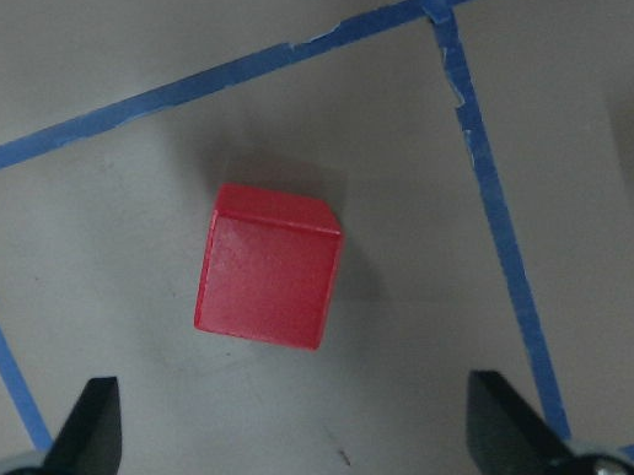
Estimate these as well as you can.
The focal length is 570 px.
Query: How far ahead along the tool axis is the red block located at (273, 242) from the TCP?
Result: about 51 millimetres
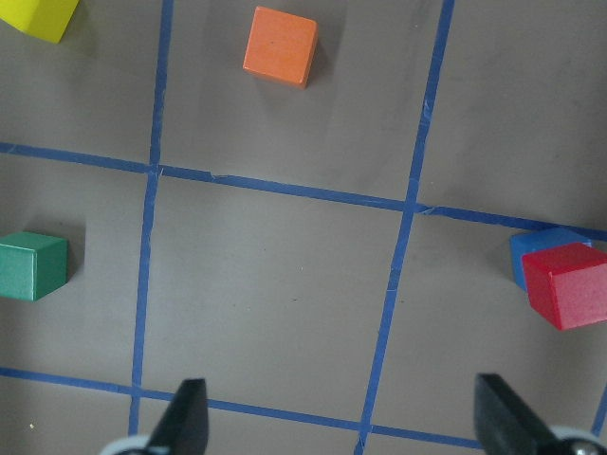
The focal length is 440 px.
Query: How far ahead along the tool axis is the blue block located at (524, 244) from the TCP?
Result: about 236 millimetres
